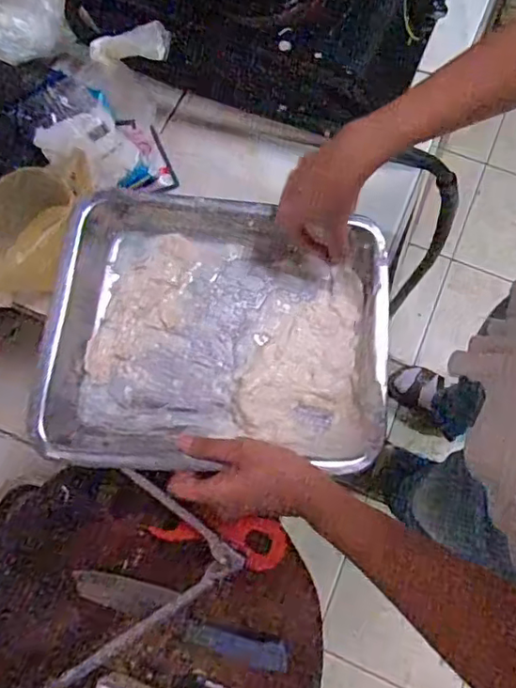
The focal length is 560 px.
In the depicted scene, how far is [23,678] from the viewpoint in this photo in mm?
520

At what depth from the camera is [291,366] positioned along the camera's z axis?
54.6 centimetres

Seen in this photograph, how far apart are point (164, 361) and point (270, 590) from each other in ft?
0.707

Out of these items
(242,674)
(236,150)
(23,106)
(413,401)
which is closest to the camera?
(242,674)

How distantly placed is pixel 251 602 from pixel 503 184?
1.232 metres

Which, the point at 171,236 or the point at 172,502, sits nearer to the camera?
the point at 172,502

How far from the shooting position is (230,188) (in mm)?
620

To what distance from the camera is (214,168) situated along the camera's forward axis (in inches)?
24.49

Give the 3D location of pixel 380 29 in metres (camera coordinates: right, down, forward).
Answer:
(0.128, -0.335, 0.537)

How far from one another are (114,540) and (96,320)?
19.3cm

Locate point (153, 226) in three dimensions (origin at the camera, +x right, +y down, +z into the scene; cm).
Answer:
(-10.1, -11.8, 55.2)

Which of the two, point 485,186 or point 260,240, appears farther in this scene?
point 485,186

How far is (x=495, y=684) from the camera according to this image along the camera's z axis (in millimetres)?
345

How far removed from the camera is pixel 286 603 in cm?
49.4

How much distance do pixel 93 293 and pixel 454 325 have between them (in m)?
0.956

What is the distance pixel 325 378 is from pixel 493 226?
101.9cm

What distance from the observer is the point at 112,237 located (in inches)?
21.56

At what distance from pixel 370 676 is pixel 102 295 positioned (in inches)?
41.84

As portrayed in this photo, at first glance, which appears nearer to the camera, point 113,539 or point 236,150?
point 113,539

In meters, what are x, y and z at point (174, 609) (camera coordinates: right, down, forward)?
(-0.063, 0.206, 0.502)

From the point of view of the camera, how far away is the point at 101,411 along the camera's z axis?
53.8cm

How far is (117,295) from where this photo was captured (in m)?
0.549

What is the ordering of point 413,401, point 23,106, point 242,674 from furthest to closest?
1. point 413,401
2. point 23,106
3. point 242,674
